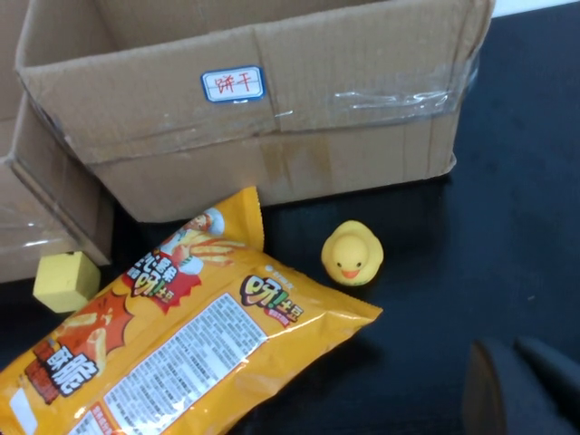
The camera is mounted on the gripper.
Prompt: How long is the white label physically? Answer in a sentence.
Response: I'd say 1.5 in.

